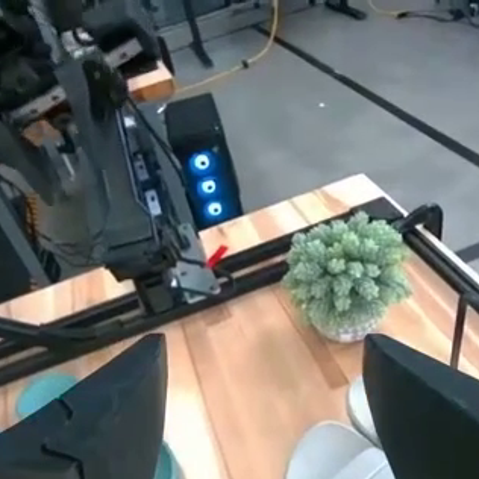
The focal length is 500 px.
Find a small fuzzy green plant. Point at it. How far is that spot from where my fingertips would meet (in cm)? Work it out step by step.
Where the fingertips would meet: at (278, 354), depth ≈ 10.9 cm
Small fuzzy green plant: at (346, 281), depth ≈ 53.5 cm
Forward = object depth − fingertip depth = 53.5 − 10.9 = 42.6 cm
Right of the fingertips ≈ 11.5 cm
Down from the fingertips ≈ -0.7 cm
Total distance = √(forward² + right² + down²) = √(42.6² + 11.5² + (-0.7)²) = 44.1 cm
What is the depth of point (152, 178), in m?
2.25
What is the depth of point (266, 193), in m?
2.58
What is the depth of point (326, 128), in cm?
296.7
